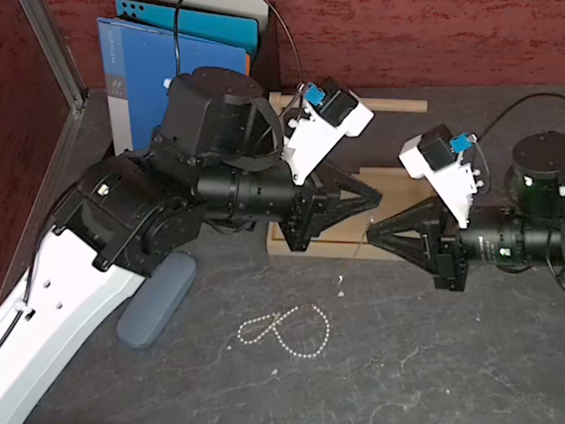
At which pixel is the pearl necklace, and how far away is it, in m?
(304, 332), 0.912 m
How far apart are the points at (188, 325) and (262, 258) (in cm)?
16.0
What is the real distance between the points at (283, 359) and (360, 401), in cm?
12.9
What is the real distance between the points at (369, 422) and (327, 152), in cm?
49.6
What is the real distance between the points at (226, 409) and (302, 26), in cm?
68.1
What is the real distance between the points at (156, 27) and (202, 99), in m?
0.53
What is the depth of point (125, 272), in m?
0.42
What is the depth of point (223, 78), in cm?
47.6
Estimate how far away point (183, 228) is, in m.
0.45
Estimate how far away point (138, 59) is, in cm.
92.1
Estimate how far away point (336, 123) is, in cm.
50.9
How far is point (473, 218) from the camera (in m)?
0.56
